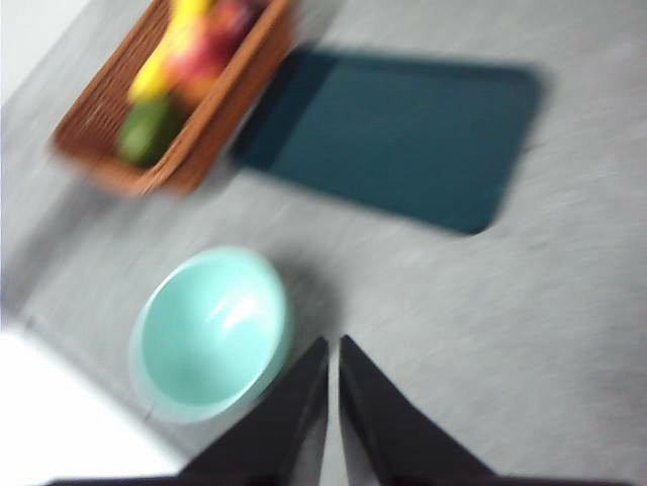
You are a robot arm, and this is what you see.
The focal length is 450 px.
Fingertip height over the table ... 20.5 centimeters
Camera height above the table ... 32.1 centimeters
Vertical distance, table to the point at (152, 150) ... 4.3 centimeters
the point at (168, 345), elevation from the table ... 3.3 centimeters
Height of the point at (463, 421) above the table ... 0.0 centimeters
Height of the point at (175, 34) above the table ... 7.8 centimeters
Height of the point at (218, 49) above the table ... 5.6 centimeters
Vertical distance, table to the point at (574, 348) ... 0.0 centimeters
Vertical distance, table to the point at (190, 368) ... 1.8 centimeters
